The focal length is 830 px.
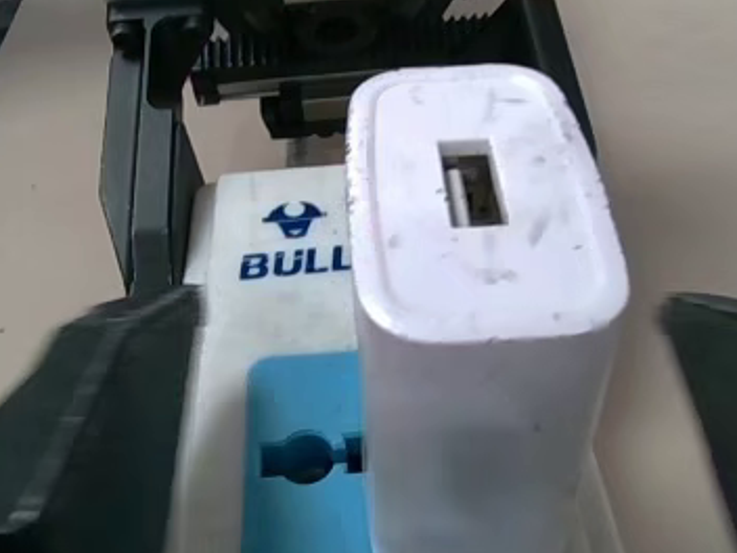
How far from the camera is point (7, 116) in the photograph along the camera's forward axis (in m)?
0.22

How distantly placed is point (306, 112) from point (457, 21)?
37 mm

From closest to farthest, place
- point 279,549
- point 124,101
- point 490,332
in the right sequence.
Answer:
point 490,332, point 279,549, point 124,101

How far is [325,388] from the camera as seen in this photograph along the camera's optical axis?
0.11 meters

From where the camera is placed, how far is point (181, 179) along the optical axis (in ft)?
0.46

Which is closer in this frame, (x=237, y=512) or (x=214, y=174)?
(x=237, y=512)

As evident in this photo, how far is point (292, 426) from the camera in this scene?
11.1 centimetres

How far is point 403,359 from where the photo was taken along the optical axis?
7.4 centimetres

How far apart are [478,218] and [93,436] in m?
0.04

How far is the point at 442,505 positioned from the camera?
0.283ft

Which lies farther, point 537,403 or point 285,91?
point 285,91

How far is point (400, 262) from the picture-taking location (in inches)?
3.03

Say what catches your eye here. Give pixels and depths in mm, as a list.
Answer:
- white charger (484, 308): 74 mm

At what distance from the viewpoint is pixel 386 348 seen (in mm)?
74

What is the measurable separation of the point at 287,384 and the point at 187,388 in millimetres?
20

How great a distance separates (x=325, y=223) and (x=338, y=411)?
37mm

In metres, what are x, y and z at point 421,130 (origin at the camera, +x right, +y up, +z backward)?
(0.006, 0.016, -0.089)

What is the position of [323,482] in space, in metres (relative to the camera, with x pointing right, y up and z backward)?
(-0.006, -0.026, -0.107)
